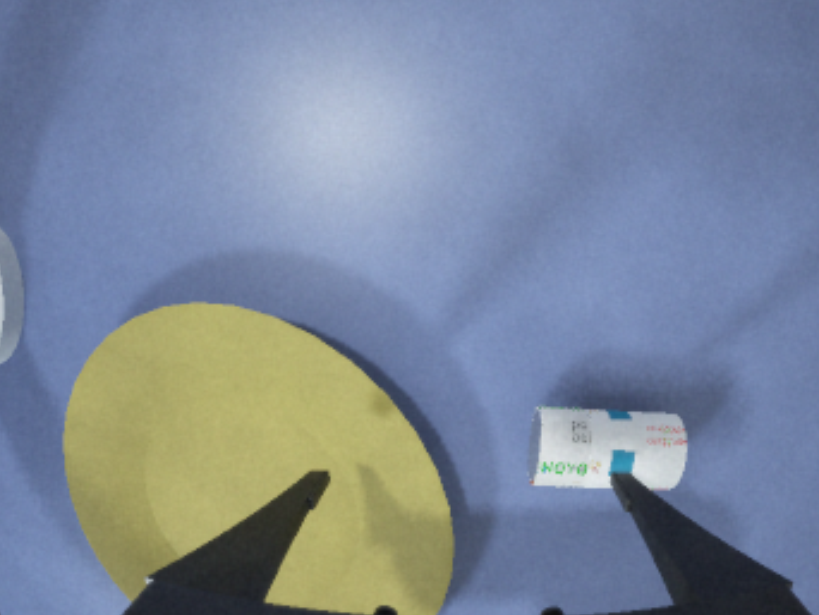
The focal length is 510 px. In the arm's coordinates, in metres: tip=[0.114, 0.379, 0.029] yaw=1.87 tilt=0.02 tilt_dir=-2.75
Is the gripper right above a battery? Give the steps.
Battery: pixel (604, 448)
Going straight down, the gripper lands at: (470, 439)
Gap right in the image: about 0.052 m
Gap up in the image: about 0.008 m
Image right, in the arm's axes = (cos(yaw), sin(yaw)) = (cos(1.87), sin(1.87)) = (-0.295, 0.956)
Image up, in the arm's axes = (-sin(yaw), cos(yaw)) = (-0.956, -0.295)
Move = gap right * image right + gap up * image up = 0.052 * (-0.295, 0.956) + 0.008 * (-0.956, -0.295) = (-0.023, 0.047) m
Target = tip + move = (0.114, 0.379) + (-0.023, 0.047) = (0.091, 0.426) m
Distance to move = sqrt((-0.023)^2 + 0.047^2) = 0.052 m
Lined up (within 0.02 m)? 0.052 >= 0.02, so no
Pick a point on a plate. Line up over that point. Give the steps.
Plate: pixel (235, 439)
Going straight down, the gripper lands at: (470, 439)
Gap right in the image: about -0.110 m
Gap up in the image: about -0.004 m
Image right, in the arm's axes = (cos(yaw), sin(yaw)) = (cos(1.87), sin(1.87)) = (-0.295, 0.956)
Image up, in the arm's axes = (-sin(yaw), cos(yaw)) = (-0.956, -0.295)
Move = gap right * image right + gap up * image up = -0.110 * (-0.295, 0.956) + (-0.004) * (-0.956, -0.295) = (0.036, -0.104) m
Target = tip + move = (0.114, 0.379) + (0.036, -0.104) = (0.150, 0.275) m
Distance to move = sqrt(0.036^2 + (-0.104)^2) = 0.110 m
Lined up to begin with (within 0.02 m)? 0.110 >= 0.02, so no
